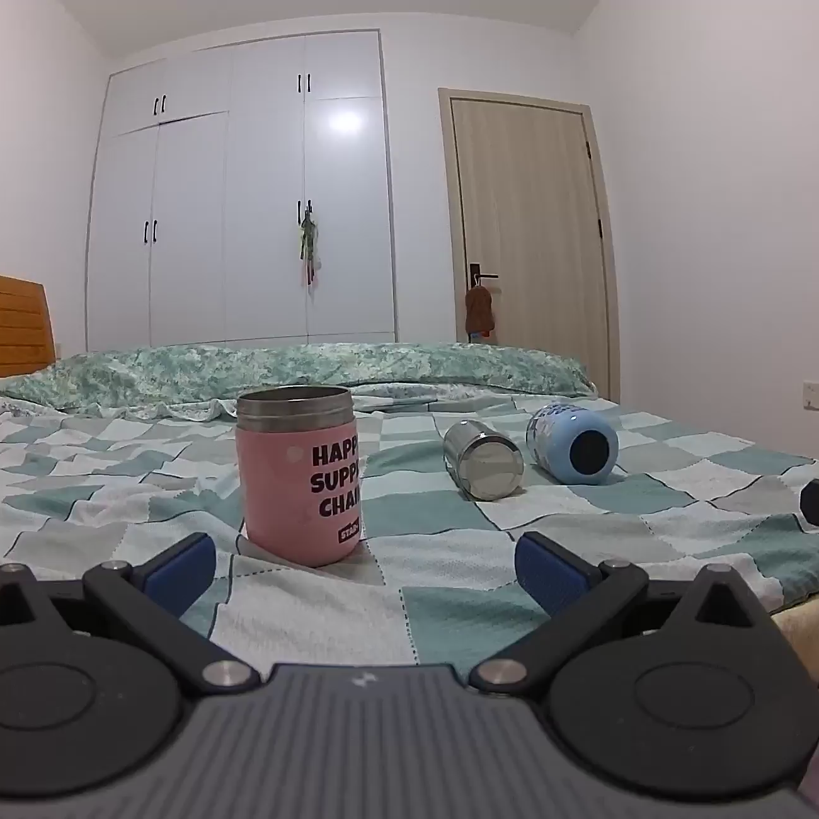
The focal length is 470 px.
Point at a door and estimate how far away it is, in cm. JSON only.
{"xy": [533, 227], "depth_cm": 226.9}
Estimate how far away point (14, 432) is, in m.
0.829
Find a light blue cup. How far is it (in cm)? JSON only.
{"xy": [574, 443], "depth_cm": 44.5}
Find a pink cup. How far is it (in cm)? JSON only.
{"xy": [300, 476], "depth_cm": 28.4}
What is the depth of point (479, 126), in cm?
219.6
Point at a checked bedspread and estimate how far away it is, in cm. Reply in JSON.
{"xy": [432, 605], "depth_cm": 22.7}
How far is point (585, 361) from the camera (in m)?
2.353
